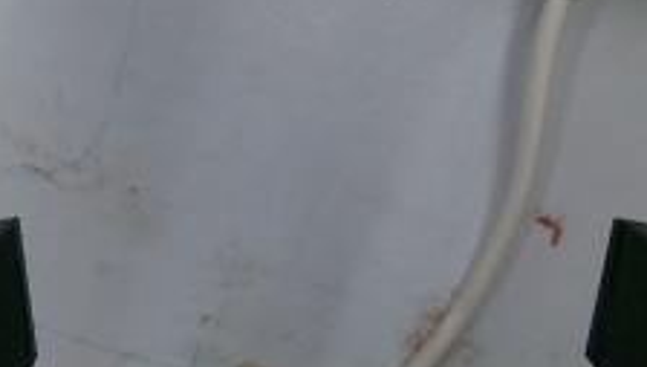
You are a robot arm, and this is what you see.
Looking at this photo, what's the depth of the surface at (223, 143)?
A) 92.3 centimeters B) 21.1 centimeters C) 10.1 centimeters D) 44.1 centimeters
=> B
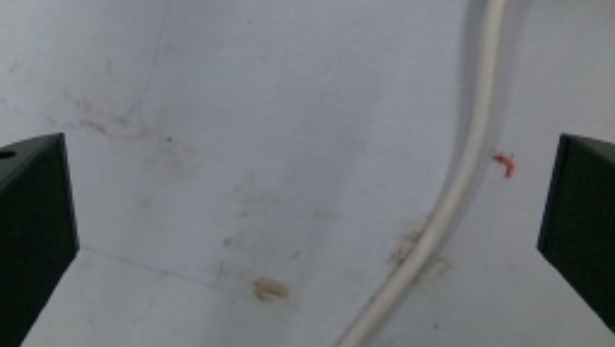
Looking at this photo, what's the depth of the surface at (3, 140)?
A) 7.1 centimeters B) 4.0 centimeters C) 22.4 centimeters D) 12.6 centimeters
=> C
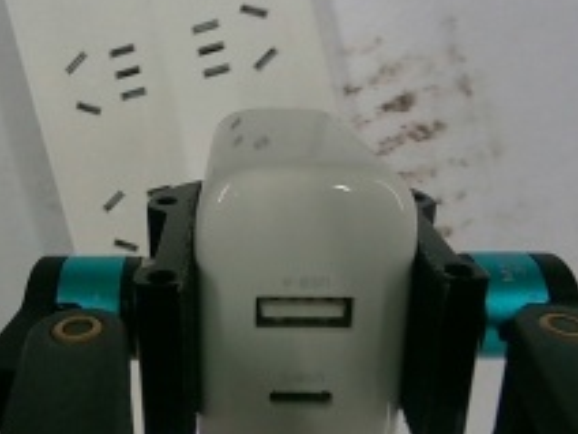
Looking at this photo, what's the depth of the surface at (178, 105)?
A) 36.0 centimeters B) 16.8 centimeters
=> B
